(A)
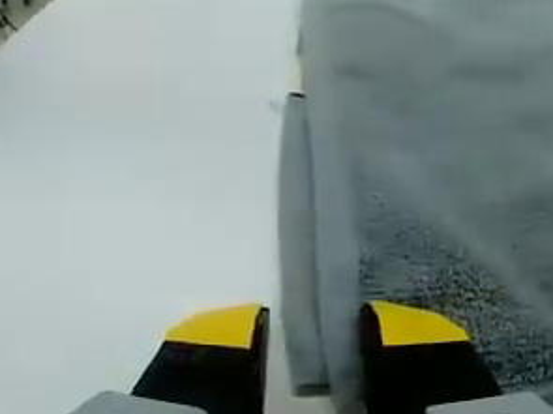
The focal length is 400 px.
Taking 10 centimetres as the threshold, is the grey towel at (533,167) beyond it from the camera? yes
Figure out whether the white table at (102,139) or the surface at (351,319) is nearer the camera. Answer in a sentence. The surface at (351,319) sits closer.
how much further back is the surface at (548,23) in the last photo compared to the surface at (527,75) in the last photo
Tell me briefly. 5.4 centimetres, approximately.
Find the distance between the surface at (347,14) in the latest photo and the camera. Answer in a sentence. The camera is 26.7 centimetres from the surface at (347,14) in the latest photo.
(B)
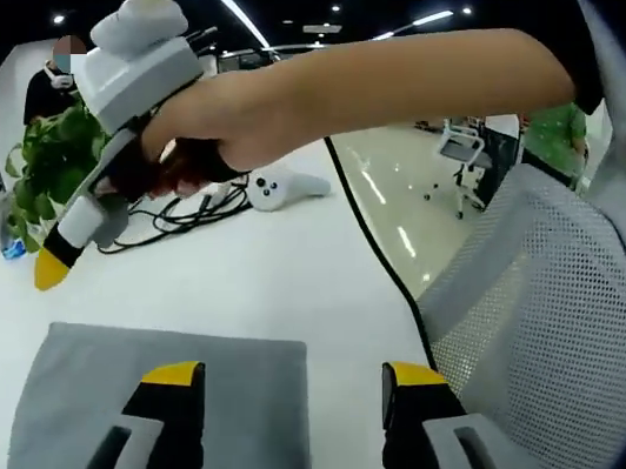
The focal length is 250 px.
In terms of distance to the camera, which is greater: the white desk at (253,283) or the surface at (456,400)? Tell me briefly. Farther: the white desk at (253,283)
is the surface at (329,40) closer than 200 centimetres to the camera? no
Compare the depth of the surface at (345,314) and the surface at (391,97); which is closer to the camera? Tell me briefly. The surface at (391,97), by the look of it.
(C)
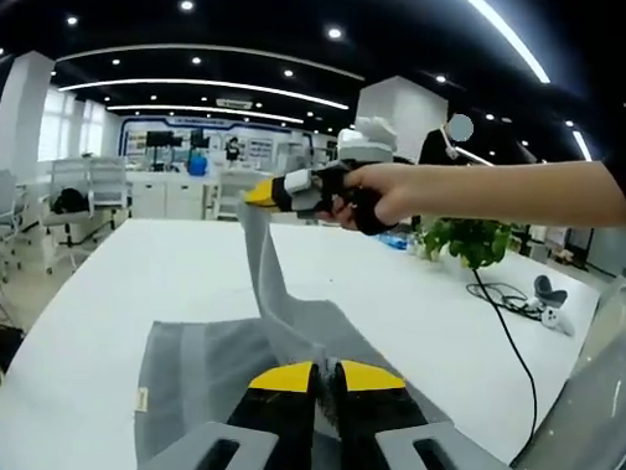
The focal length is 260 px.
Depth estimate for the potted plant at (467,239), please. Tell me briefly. 78.8 centimetres, roughly.
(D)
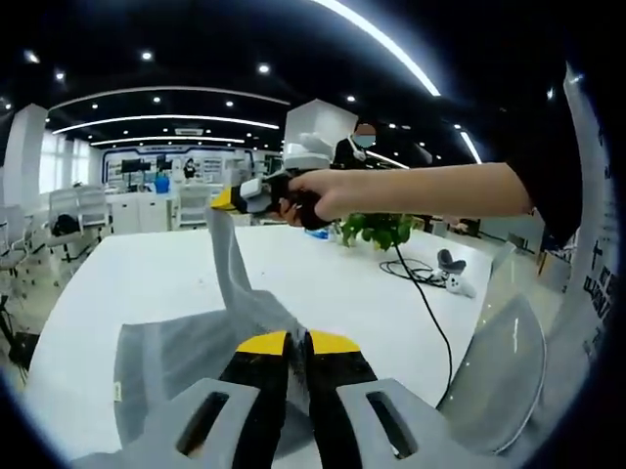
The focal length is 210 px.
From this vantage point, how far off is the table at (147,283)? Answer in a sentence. It's about 45.7 centimetres away.
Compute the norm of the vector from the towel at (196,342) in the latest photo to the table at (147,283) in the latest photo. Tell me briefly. 29.2 centimetres
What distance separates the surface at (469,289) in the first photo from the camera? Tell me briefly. Close to 13.2 centimetres.
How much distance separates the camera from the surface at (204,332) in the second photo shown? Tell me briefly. 20.4 centimetres from the camera.
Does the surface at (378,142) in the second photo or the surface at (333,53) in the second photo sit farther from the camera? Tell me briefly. Probably the surface at (378,142) in the second photo.
